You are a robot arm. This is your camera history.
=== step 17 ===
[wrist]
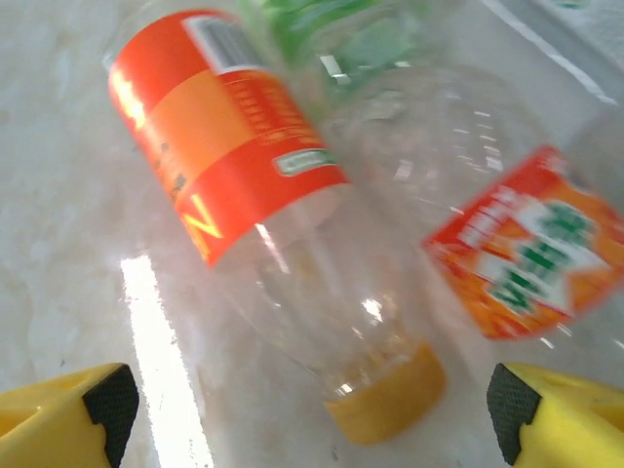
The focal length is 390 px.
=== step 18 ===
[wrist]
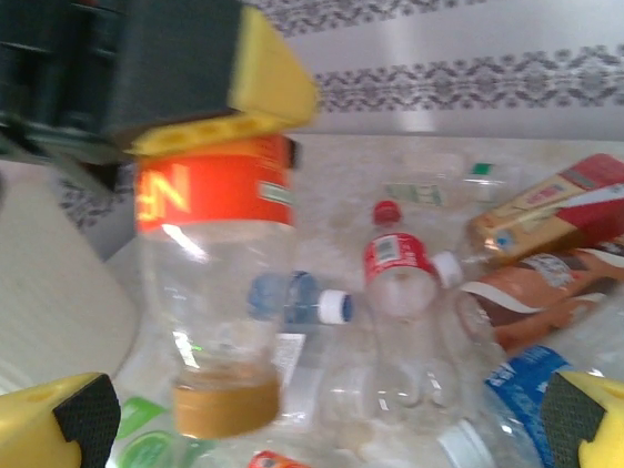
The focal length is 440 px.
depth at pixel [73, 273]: 45 centimetres.
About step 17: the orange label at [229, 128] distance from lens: 12 centimetres.
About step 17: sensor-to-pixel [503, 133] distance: 14 centimetres.
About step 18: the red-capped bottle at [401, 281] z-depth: 36 centimetres.
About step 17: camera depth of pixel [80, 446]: 7 centimetres.
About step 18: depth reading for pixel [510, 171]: 43 centimetres.
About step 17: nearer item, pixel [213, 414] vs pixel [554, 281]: Pixel [554, 281].
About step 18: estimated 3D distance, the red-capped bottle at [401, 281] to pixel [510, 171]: 18 centimetres.
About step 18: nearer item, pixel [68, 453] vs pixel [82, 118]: Pixel [68, 453].
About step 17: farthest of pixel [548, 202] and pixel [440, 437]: Pixel [440, 437].
